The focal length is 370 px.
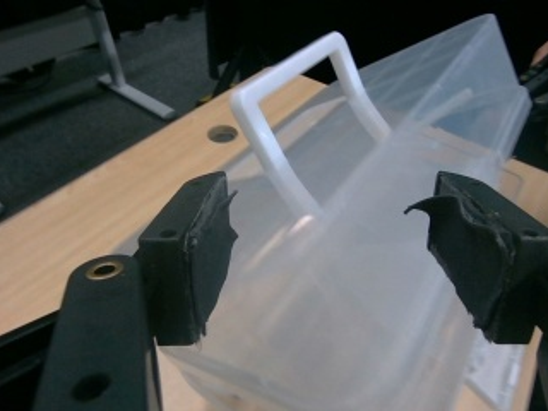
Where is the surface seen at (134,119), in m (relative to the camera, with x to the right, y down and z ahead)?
(-0.628, -0.393, 1.739)

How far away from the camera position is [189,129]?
630 millimetres

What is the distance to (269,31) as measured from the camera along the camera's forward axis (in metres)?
1.478

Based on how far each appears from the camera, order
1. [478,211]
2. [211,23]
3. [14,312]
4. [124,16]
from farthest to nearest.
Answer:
[124,16] → [211,23] → [14,312] → [478,211]

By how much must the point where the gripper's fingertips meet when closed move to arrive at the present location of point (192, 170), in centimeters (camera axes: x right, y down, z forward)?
(-13.8, -5.9, 44.8)

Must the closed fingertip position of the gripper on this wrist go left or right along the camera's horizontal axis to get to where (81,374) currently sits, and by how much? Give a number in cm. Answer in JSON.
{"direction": "left", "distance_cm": 4.5}

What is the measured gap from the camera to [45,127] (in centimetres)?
168.8

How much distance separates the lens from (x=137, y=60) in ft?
6.902

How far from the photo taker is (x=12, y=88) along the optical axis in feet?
6.177

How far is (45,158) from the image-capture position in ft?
5.102

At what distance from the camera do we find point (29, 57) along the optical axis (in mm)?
1550

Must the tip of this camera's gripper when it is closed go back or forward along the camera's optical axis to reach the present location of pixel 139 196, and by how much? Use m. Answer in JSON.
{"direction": "forward", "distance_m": 0.411}

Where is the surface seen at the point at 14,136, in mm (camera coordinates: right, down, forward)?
(-1082, -291, 1643)

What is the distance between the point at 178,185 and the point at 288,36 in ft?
3.617

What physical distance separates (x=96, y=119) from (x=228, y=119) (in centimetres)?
132.5

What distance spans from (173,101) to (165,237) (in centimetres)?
188.8

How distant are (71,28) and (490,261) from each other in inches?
75.18

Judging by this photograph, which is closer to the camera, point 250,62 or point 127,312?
point 127,312

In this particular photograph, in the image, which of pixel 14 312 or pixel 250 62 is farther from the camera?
pixel 250 62

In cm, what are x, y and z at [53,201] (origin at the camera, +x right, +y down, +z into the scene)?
(-28.9, -0.6, 51.5)

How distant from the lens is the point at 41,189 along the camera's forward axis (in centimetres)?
144.2

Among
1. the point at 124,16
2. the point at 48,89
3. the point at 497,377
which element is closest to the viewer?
the point at 497,377

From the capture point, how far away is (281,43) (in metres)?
1.477

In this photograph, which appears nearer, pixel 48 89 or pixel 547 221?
pixel 547 221

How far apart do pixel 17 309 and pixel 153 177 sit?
225 millimetres

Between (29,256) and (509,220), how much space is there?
0.508 meters

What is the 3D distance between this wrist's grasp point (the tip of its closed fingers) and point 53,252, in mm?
444
